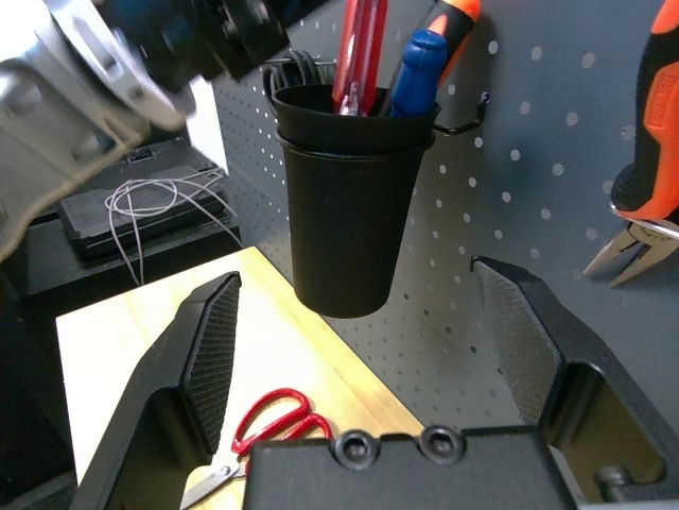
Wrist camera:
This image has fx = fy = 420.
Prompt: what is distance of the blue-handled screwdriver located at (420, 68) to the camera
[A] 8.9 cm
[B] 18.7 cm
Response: [B] 18.7 cm

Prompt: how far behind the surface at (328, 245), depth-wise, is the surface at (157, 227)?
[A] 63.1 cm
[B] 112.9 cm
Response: [A] 63.1 cm

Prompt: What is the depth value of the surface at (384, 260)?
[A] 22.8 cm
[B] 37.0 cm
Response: [A] 22.8 cm

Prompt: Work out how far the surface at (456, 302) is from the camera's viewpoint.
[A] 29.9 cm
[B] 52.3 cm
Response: [A] 29.9 cm

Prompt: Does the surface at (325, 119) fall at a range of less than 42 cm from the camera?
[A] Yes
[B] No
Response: [A] Yes

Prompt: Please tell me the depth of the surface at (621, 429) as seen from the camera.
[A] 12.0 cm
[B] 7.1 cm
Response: [B] 7.1 cm

